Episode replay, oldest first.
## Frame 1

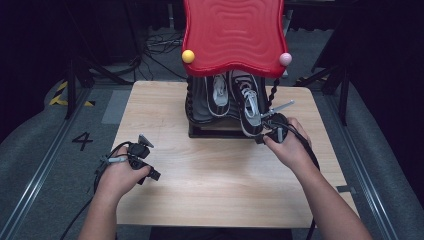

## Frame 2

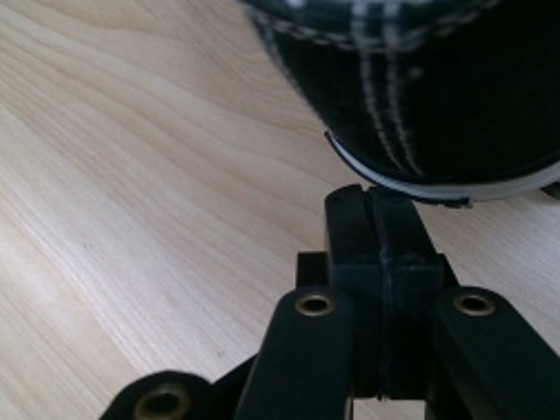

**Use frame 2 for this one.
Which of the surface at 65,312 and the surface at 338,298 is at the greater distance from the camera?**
the surface at 65,312

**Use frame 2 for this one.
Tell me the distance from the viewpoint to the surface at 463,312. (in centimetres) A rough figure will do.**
7 centimeters

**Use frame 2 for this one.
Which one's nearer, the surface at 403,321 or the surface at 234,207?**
the surface at 403,321

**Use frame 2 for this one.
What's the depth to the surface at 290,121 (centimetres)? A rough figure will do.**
23 centimeters

